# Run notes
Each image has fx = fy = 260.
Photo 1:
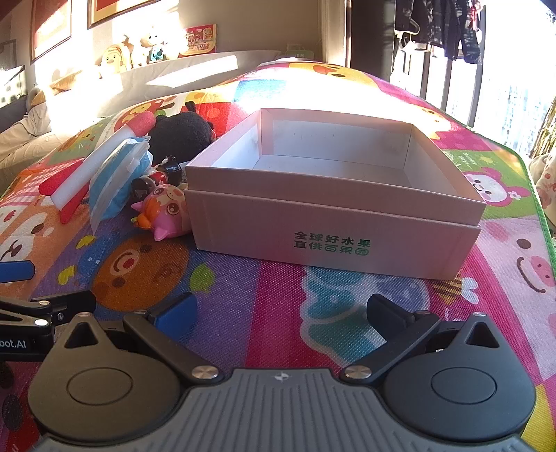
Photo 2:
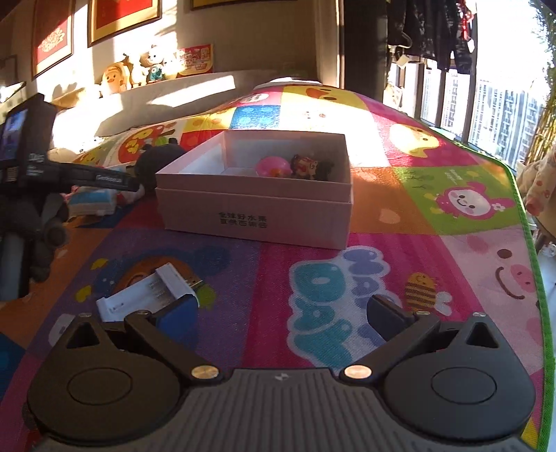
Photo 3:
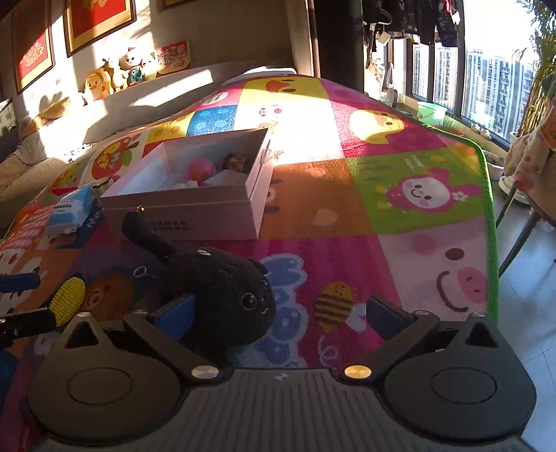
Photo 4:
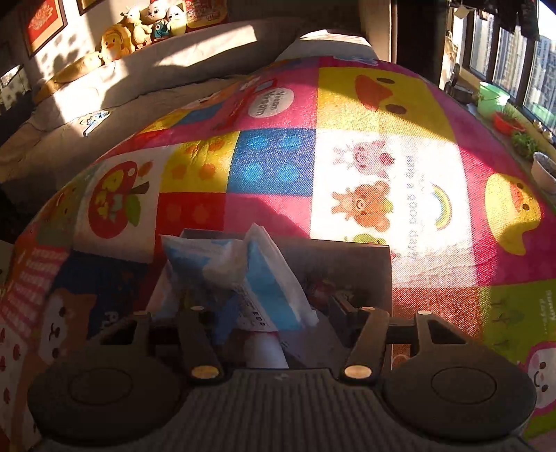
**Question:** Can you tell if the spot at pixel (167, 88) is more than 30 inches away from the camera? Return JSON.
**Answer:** {"value": true}

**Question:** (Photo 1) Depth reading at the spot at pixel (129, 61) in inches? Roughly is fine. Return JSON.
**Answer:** {"value_in": 48}

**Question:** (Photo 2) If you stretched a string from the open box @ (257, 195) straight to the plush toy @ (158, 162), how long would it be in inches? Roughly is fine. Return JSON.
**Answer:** {"value_in": 8}

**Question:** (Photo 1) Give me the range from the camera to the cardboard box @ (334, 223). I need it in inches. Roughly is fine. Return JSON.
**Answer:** {"value_in": 6}

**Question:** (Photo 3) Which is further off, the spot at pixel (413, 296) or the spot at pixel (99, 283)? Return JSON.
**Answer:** {"value": "spot at pixel (99, 283)"}

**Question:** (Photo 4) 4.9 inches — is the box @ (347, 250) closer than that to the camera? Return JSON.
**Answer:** {"value": false}

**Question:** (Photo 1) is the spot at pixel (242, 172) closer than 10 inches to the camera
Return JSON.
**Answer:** {"value": true}

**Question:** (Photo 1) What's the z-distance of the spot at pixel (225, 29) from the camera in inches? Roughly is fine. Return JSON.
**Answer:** {"value_in": 47}

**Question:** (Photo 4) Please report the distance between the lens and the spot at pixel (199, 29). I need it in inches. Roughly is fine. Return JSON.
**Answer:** {"value_in": 39}

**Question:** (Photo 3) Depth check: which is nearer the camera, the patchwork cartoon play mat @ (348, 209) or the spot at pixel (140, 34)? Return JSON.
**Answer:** {"value": "patchwork cartoon play mat @ (348, 209)"}

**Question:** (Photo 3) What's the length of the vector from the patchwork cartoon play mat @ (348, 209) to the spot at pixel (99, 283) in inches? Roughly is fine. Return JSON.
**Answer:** {"value_in": 12}

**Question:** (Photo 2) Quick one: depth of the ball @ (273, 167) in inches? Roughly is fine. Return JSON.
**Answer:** {"value_in": 13}

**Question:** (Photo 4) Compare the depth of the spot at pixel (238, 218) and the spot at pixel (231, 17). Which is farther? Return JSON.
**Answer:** {"value": "spot at pixel (231, 17)"}

